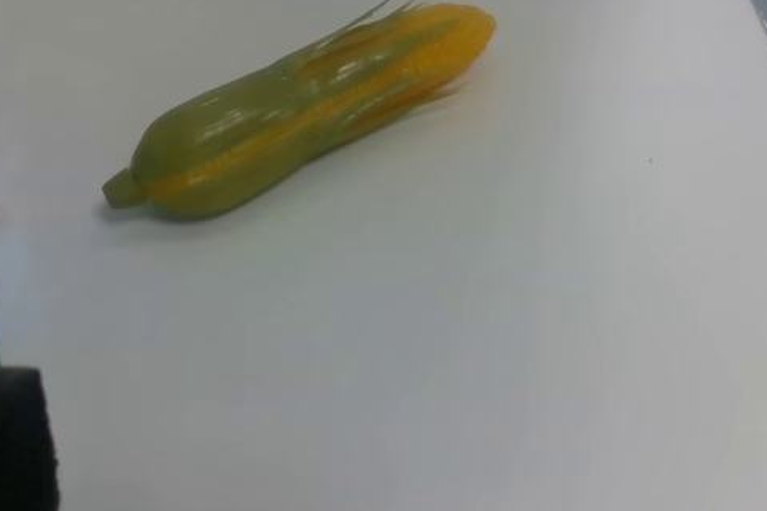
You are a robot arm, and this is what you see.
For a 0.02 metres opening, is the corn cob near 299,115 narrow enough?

No

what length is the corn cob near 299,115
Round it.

0.20 metres

